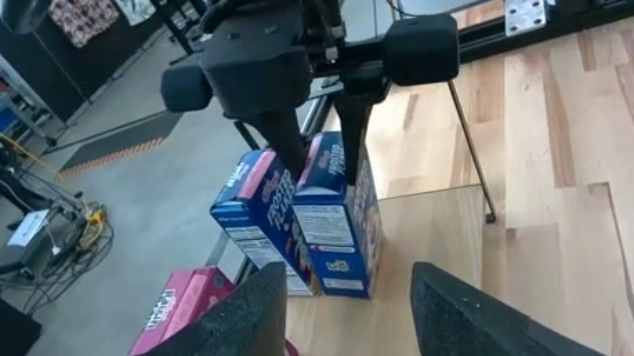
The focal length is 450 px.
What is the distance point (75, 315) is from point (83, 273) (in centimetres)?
34.6

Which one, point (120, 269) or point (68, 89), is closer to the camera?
point (120, 269)

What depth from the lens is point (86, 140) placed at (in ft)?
14.916

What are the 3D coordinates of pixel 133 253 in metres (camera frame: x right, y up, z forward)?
(-1.046, -0.429, 2.502)

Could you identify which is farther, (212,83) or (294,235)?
(294,235)

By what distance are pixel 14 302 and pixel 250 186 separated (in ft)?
10.150

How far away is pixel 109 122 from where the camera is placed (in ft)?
15.128

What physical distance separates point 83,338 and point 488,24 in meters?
2.246

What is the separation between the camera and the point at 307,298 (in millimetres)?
406

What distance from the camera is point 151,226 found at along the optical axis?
264.1 centimetres

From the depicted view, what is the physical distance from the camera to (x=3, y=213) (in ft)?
12.513

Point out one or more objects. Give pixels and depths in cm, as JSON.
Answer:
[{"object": "box", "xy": [334, 220], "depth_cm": 32.1}]

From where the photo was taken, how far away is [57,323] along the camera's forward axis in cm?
233.1

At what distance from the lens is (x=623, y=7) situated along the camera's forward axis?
562mm

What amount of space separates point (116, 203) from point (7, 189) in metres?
0.833

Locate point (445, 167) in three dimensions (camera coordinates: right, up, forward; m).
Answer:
(0.148, 0.011, 0.521)

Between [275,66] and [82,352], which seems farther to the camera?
[82,352]

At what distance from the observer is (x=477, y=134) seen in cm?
53.8
